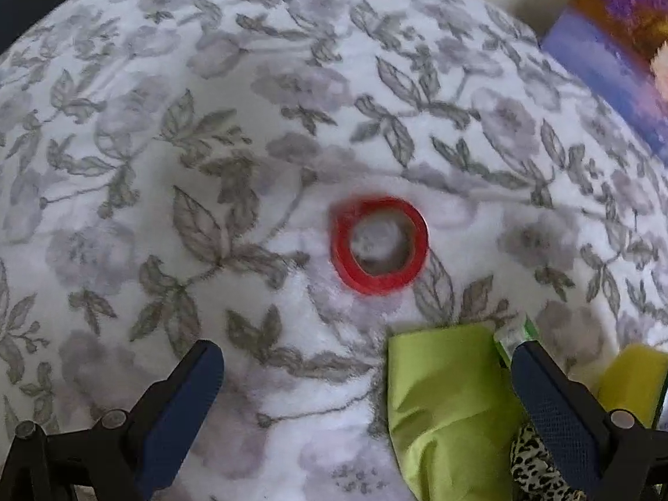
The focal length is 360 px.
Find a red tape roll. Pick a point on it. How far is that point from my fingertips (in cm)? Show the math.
Where the fingertips would meet: pixel (364, 336), depth ≈ 13.1 cm
Red tape roll: pixel (368, 284), depth ≈ 19.3 cm
Ahead = object depth - fingertip depth = 19.3 - 13.1 = 6.2 cm
Right of the fingertips ≈ 0.2 cm
Down from the fingertips ≈ -1.3 cm
Straight-line distance = √(ahead² + right² + down²) = √(6.2² + 0.2² + (-1.3)²) = 6.3 cm
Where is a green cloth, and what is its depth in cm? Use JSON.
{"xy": [455, 409], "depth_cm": 17.2}
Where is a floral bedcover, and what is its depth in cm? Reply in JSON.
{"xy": [128, 192], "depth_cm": 19.4}
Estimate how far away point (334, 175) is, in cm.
21.4
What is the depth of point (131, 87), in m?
0.222
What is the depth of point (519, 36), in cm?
33.9
